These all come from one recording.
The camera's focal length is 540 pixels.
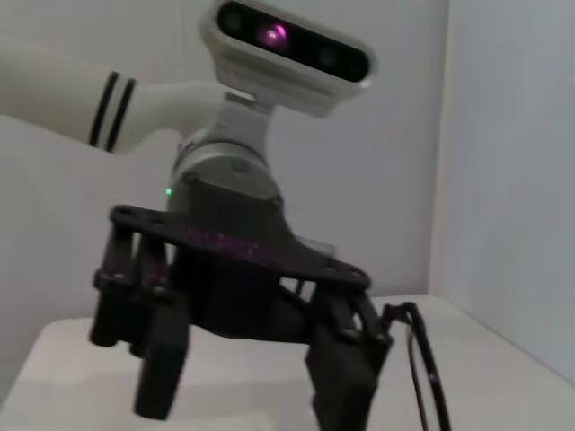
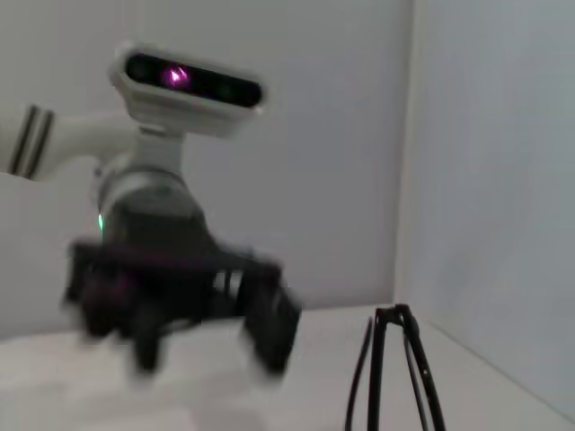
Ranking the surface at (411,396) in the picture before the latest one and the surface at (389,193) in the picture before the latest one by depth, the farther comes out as the surface at (389,193) in the picture before the latest one.
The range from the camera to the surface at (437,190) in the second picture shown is 0.76 meters.
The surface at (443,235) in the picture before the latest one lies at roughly 0.84 meters from the camera.
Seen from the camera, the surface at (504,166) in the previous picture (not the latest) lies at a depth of 0.68 meters.
